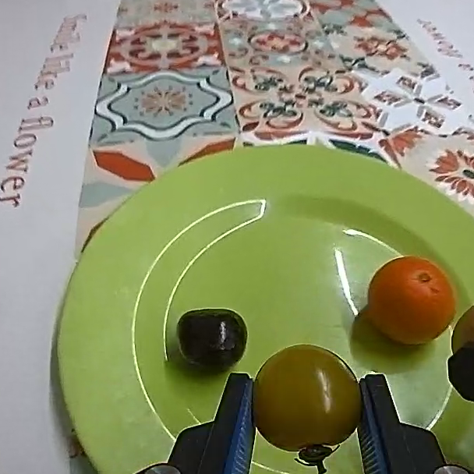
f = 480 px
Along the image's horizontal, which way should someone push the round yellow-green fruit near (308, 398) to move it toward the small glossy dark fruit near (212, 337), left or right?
left
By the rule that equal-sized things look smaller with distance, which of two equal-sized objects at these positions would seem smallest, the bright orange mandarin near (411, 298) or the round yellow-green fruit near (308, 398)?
the bright orange mandarin
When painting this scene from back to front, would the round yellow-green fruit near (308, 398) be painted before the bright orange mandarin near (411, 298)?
no
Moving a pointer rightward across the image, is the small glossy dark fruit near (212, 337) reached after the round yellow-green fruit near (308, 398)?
no
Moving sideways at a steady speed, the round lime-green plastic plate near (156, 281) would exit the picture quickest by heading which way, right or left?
left
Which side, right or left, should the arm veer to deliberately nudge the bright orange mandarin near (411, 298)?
right
